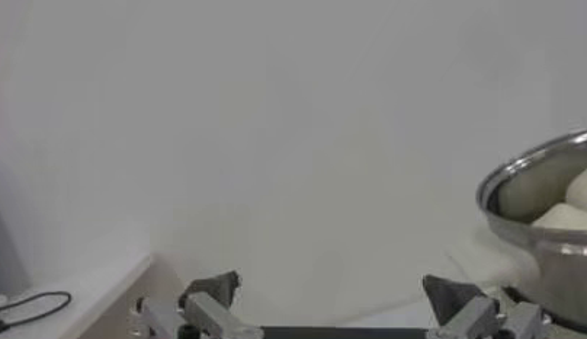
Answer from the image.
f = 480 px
further back: the point at (202, 216) or the point at (570, 243): the point at (202, 216)
the point at (413, 202) camera range: 709mm
distance from camera to the point at (225, 13): 696mm
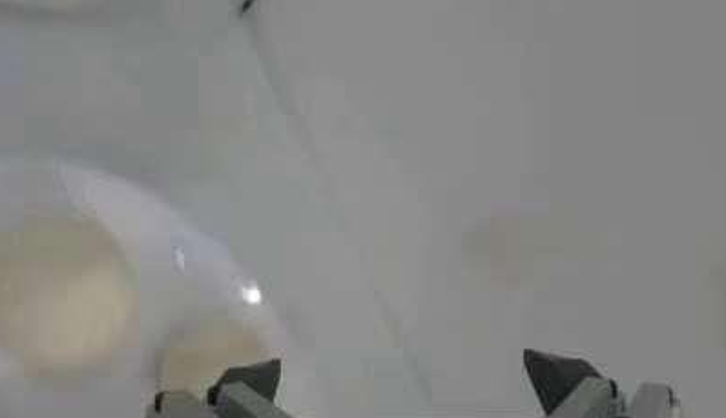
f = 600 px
further back: the point at (362, 364) or the point at (234, 24): the point at (234, 24)
the point at (234, 62) camera range: 613mm
distance from camera to the point at (540, 305): 568mm
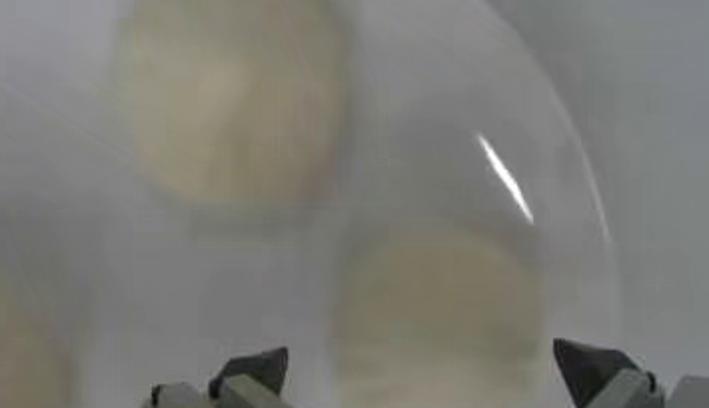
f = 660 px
further back: the point at (662, 299) or the point at (120, 63): the point at (662, 299)
the point at (546, 227) camera range: 254mm
distance from camera to the point at (252, 139): 237mm
